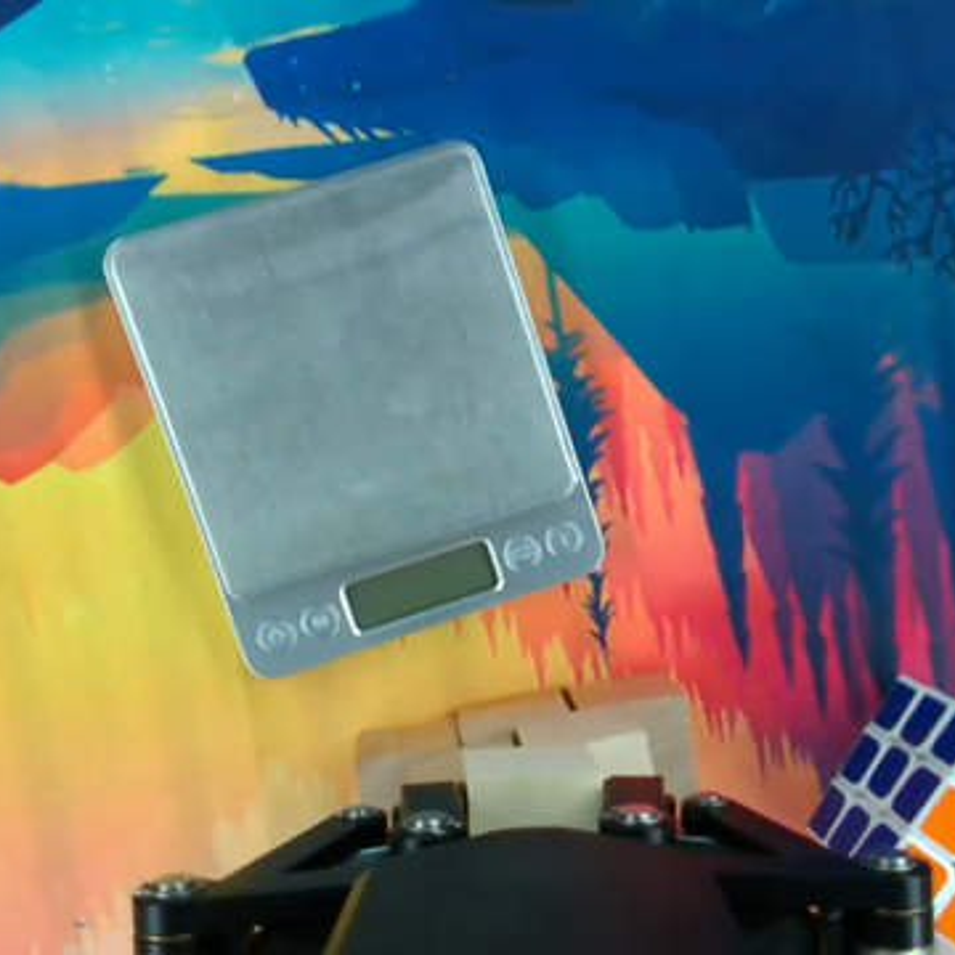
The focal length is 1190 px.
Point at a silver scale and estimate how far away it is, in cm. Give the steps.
Pixel: (332, 327)
Edge pixels: (286, 196), (429, 626)
Size in the image = sqrt((429 - 286)^2 + (626 - 196)^2) = 453 px
Real size: about 12.5 cm
Distance = focal length * real size / size in the image = 1190 * 12.5 / 453 = 32.8 cm
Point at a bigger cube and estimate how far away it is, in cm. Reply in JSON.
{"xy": [945, 791], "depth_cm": 31.1}
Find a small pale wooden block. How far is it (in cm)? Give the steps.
Pixel: (492, 720)
Edge pixels: (459, 734), (569, 706)
Size in the image = sqrt((569 - 459)^2 + (734 - 706)^2) = 114 px
Real size: about 3.2 cm
Distance = focal length * real size / size in the image = 1190 * 3.2 / 114 = 33.4 cm
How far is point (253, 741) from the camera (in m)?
0.347
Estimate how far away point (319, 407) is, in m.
0.328
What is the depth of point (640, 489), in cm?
35.4
